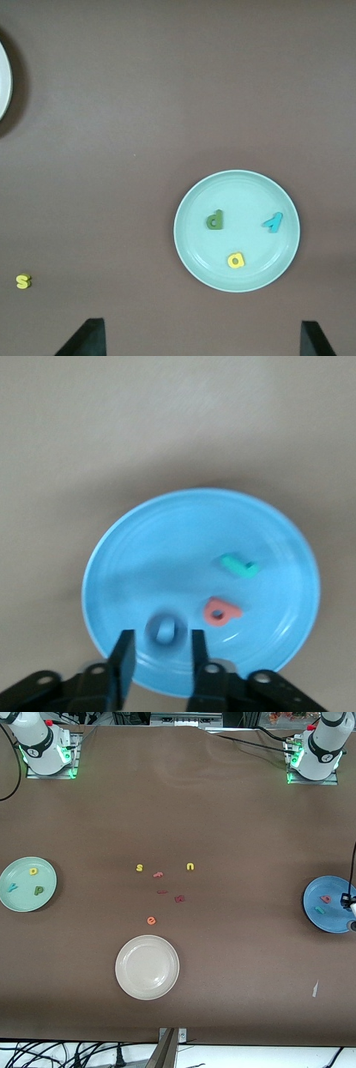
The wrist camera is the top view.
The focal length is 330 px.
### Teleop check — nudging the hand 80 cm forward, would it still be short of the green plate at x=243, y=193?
No.

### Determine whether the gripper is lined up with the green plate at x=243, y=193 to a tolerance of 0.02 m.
No.

